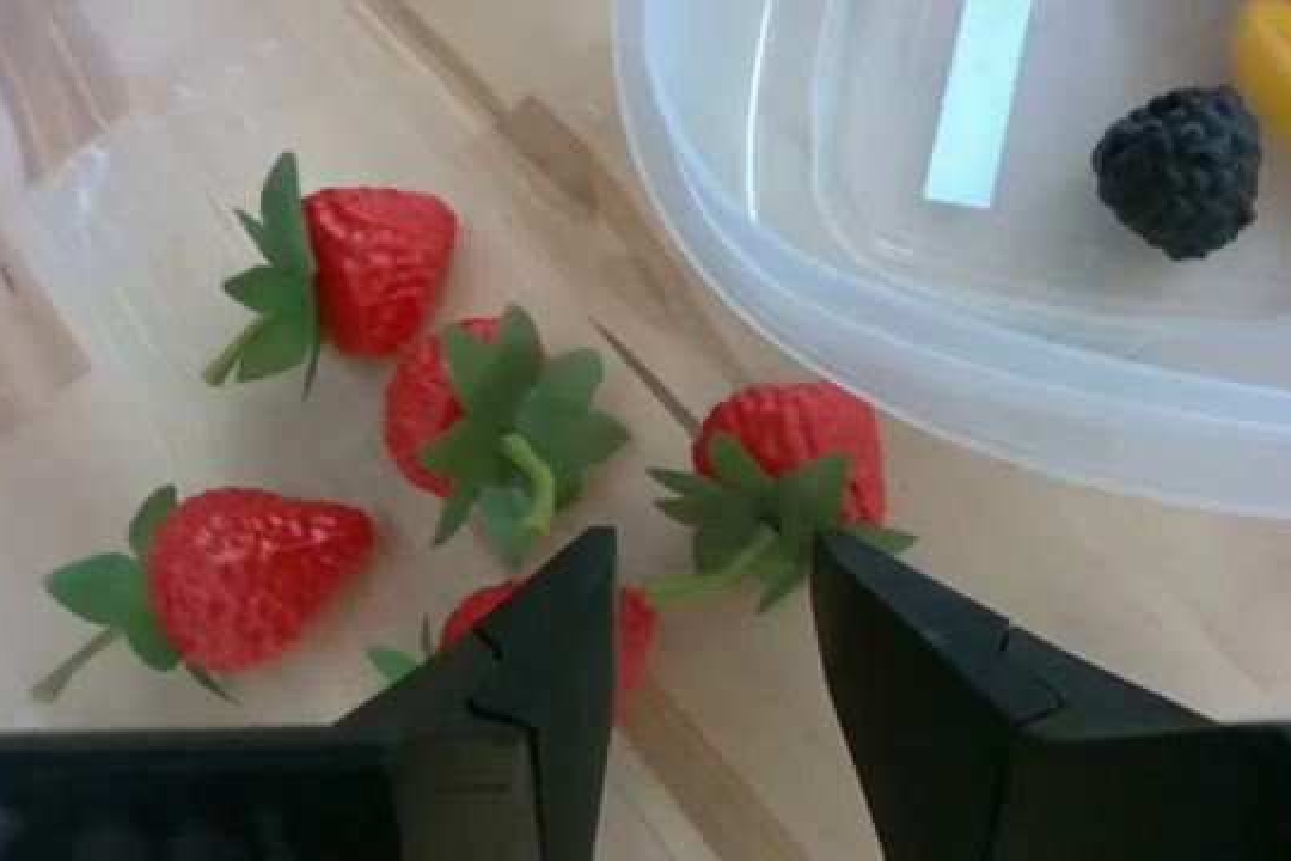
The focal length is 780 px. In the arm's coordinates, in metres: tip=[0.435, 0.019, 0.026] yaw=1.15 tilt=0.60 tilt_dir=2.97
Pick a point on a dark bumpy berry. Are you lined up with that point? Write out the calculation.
Dark bumpy berry: at (1177, 154)
Going straight down, the gripper lands at: (744, 566)
Offset right in the image ≈ 0.071 m
Offset up in the image ≈ 0.065 m
Image right, in the arm's axes = (cos(yaw), sin(yaw)) = (cos(1.15), sin(1.15)) = (0.408, 0.913)
Image up, in the arm's axes = (-sin(yaw), cos(yaw)) = (-0.913, 0.408)
Move = offset right × image right + offset up × image up = 0.071 × (0.408, 0.913) + 0.065 × (-0.913, 0.408) = (-0.030, 0.091) m
Target = tip + move = (0.435, 0.019) + (-0.030, 0.091) = (0.405, 0.110) m
Length of the move = √((-0.030)² + 0.091²) = 0.096 m
Lined up (within 0.02 m)? 0.096 ≥ 0.02, so no
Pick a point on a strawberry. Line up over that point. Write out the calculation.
Strawberry: at (237, 563)
Going straight down, the gripper lands at: (744, 566)
Offset right in the image ≈ -0.081 m
Offset up in the image ≈ 0.000 m
Image right, in the arm's axes = (cos(yaw), sin(yaw)) = (cos(1.15), sin(1.15)) = (0.408, 0.913)
Image up, in the arm's axes = (-sin(yaw), cos(yaw)) = (-0.913, 0.408)
Move = offset right × image right + offset up × image up = -0.081 × (0.408, 0.913) + 0.000 × (-0.913, 0.408) = (-0.033, -0.074) m
Target = tip + move = (0.435, 0.019) + (-0.033, -0.074) = (0.402, -0.055) m
Length of the move = √((-0.033)² + (-0.074)²) = 0.081 m
Lined up already (within 0.02 m)? 0.081 ≥ 0.02, so no
